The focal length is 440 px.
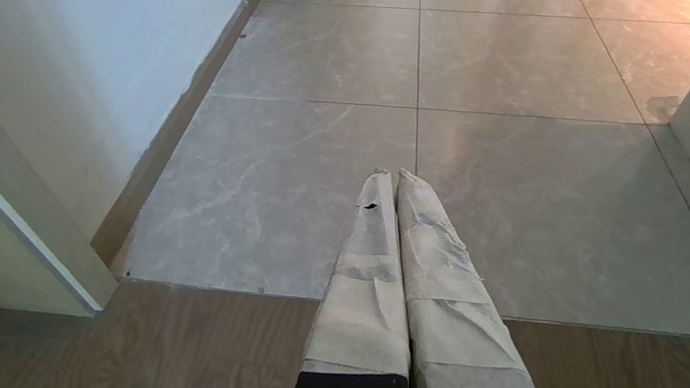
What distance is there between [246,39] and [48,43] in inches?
34.27

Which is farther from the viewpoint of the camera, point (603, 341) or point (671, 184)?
point (671, 184)

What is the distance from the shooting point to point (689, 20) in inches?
62.67

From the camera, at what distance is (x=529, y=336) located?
2.559 feet

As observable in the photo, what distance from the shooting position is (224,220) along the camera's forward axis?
3.203 ft

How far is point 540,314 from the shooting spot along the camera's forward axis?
0.810 metres

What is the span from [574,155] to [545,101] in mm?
232

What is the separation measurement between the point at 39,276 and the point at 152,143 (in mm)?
427

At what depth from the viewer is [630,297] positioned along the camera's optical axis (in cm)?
83.5

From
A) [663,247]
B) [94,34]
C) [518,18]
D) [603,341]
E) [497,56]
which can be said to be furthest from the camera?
[518,18]

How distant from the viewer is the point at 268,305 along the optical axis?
2.721ft

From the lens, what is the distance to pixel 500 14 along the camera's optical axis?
5.422ft

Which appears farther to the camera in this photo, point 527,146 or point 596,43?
point 596,43

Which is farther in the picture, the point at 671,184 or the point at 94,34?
the point at 671,184

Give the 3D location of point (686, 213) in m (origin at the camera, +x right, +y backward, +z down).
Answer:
(0.769, -0.976, 0.044)

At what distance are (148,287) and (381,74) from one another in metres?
0.900

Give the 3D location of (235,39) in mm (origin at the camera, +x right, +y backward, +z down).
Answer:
(-366, -1501, -517)

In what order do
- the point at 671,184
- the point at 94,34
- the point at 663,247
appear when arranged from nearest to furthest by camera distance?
1. the point at 94,34
2. the point at 663,247
3. the point at 671,184

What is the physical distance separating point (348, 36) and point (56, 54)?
981 millimetres

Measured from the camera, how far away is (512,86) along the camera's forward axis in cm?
132.1

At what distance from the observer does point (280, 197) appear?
1.018 meters

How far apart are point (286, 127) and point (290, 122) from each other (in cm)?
2.3

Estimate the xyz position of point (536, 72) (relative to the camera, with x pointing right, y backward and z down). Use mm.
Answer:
(597, -1379, -378)
